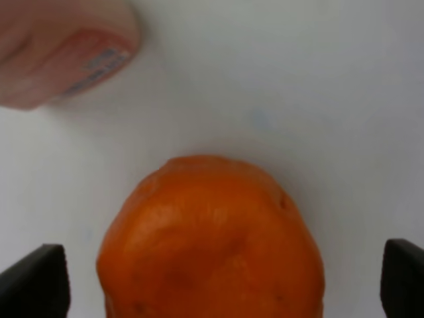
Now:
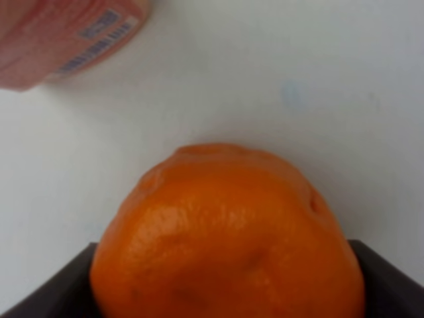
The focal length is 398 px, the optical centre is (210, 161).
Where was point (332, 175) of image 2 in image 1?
[292, 185]
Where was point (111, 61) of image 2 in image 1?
[105, 85]
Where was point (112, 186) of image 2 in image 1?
[102, 193]
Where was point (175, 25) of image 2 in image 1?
[161, 57]
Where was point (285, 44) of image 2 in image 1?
[253, 75]
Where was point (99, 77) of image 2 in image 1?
[94, 99]
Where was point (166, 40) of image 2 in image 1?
[153, 69]
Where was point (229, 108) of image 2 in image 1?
[206, 128]
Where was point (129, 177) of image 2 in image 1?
[118, 186]
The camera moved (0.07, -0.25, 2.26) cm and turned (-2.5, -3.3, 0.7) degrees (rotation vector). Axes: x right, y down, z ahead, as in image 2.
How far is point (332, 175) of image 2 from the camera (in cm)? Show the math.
In image 1: (292, 185)
Lens distortion: small
With the camera's turn undone = (292, 185) rotated by (2.5, 3.3, -0.7) degrees = (316, 167)
Disparity in x = 316 - 332 = -16 px
Pixels from centre = 316 - 210 = 106 px
Depth = (focal length * move right - pixels from centre * move ahead) / disparity = (398 * 0.07 - 106 * 2.26) / (-16) = (27.86 - 239.56) / (-16) = -211.7 / (-16) = 13.2 cm
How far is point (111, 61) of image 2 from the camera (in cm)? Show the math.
In image 1: (105, 85)
Lens distortion: small
With the camera's turn undone = (105, 85) rotated by (2.5, 3.3, -0.7) degrees = (127, 69)
Disparity in x = 127 - 111 = 16 px
Pixels from centre = 127 - 210 = -83 px
Depth = (focal length * move right - pixels from centre * move ahead) / disparity = (398 * 0.07 - (-83) * 2.26) / 16 = (27.86 - (-187.58)) / 16 = 215.44 / 16 = 13.5 cm
